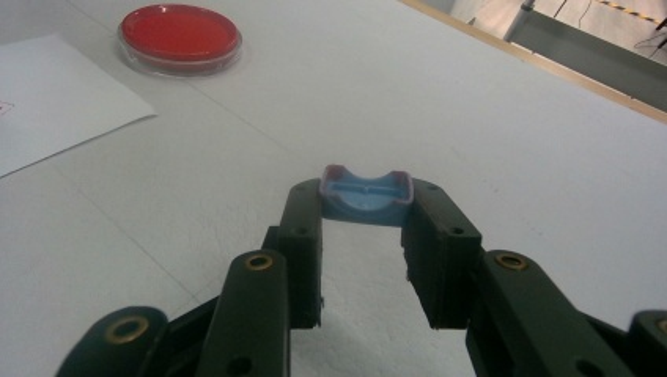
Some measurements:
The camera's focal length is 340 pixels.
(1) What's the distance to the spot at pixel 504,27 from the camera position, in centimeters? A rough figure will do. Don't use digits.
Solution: two hundred twenty-seven centimetres
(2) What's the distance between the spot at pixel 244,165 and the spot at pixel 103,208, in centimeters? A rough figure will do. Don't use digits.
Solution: seven centimetres
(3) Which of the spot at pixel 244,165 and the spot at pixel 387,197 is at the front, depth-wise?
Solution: the spot at pixel 387,197
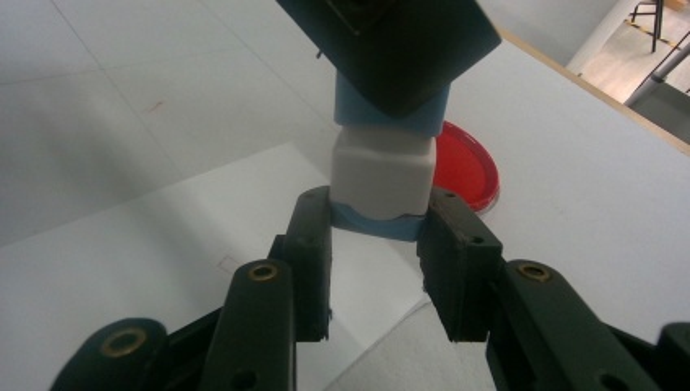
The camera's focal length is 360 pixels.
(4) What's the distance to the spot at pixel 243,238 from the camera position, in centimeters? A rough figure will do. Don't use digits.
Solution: fifteen centimetres
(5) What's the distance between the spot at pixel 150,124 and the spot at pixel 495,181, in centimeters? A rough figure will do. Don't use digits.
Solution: nineteen centimetres
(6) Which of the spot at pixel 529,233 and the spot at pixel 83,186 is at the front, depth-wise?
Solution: the spot at pixel 83,186
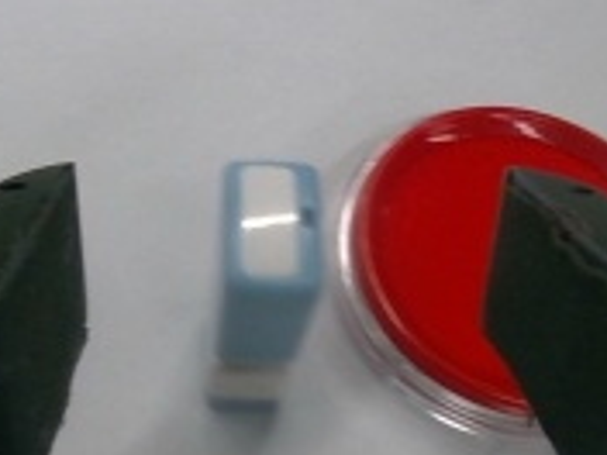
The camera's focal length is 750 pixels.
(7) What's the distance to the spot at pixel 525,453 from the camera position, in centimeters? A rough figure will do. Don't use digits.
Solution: sixteen centimetres
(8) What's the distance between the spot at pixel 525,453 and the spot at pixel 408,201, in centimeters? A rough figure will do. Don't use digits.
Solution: six centimetres
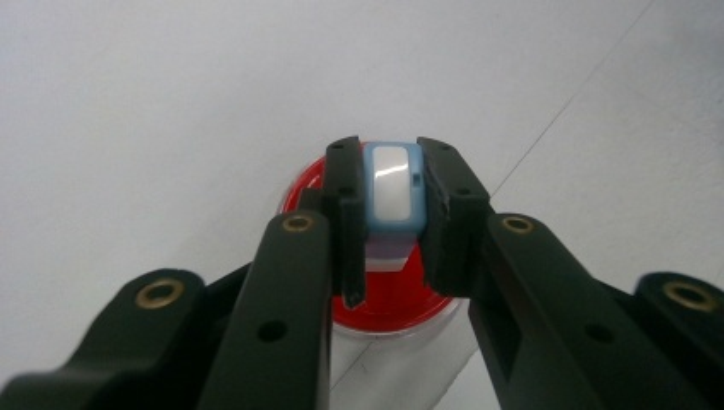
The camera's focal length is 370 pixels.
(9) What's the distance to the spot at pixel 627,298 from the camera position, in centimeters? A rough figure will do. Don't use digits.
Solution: seven centimetres
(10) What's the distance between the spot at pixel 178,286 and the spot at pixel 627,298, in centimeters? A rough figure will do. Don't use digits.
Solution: eight centimetres
